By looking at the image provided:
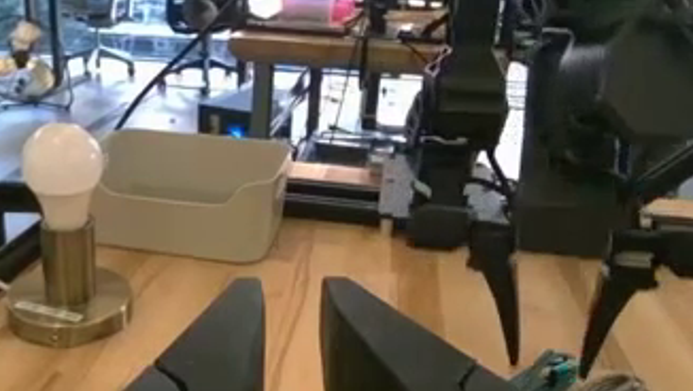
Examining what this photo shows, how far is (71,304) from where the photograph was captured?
19.33 inches

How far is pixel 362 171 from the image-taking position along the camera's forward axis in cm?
85.3

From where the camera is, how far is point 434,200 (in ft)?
2.355

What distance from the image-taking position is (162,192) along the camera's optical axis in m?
0.733

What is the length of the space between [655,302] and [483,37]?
10.84 inches

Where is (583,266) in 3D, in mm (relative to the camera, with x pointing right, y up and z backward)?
(217, -67, -688)

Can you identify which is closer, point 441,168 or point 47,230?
point 47,230

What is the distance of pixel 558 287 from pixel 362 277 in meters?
0.170

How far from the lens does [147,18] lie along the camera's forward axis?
160.90 inches

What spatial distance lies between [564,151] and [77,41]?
4.319m

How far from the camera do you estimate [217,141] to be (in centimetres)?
71.6

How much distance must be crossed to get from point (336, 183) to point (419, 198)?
0.111 metres

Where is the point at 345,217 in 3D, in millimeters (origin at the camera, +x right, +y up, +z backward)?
(-4, -24, -738)

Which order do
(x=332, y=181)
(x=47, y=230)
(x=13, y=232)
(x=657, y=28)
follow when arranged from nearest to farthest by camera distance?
(x=657, y=28) < (x=47, y=230) < (x=13, y=232) < (x=332, y=181)

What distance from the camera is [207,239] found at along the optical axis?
61.2cm

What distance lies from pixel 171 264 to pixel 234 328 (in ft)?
1.792

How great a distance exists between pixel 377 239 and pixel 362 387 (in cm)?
62.0

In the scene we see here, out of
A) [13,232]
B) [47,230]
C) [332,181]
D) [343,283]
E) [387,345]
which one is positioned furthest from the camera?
[332,181]

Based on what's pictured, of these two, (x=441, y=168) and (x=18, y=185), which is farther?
(x=441, y=168)

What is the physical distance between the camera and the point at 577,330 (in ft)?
1.887

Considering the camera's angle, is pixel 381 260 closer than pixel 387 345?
No

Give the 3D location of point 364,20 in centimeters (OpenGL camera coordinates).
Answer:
(4.8, 53.9, -215.2)

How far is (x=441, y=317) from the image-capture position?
57.0 centimetres
